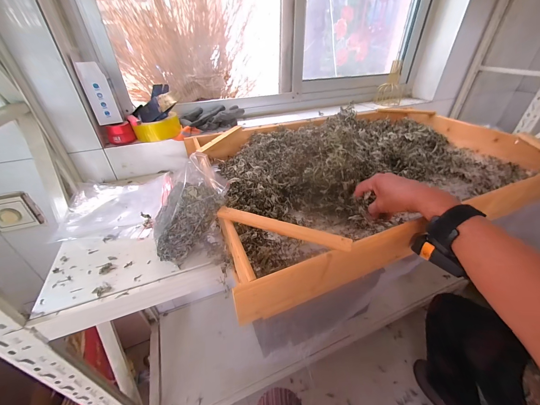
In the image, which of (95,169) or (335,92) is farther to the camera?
(335,92)

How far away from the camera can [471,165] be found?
65.2 cm

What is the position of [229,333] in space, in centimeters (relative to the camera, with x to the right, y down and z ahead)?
(-16.3, 52.6, 91.9)

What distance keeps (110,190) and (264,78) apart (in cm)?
66.3

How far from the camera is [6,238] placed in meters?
0.605

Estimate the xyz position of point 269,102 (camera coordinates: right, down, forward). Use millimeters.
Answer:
(-2, -352, 808)

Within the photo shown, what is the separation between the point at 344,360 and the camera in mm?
980

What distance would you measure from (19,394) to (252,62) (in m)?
1.264

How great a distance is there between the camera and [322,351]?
88.2cm

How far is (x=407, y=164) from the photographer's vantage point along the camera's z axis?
0.617 metres

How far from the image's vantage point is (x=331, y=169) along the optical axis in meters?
0.468

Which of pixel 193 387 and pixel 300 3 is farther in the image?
pixel 193 387

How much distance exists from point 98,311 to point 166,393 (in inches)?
26.18

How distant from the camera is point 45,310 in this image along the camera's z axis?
0.330 meters

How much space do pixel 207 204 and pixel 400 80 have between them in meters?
1.091

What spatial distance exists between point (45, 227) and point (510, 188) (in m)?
1.065

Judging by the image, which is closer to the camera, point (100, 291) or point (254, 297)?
point (254, 297)

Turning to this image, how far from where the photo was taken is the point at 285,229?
325 millimetres

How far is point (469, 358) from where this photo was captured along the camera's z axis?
59.1 centimetres

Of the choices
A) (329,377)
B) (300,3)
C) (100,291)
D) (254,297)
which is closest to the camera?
(254,297)

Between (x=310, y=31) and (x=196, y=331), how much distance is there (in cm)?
254.9

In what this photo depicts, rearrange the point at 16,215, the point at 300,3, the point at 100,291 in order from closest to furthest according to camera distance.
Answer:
the point at 100,291 < the point at 16,215 < the point at 300,3

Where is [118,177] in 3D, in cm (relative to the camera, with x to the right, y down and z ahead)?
(-42.4, -6.9, 64.1)
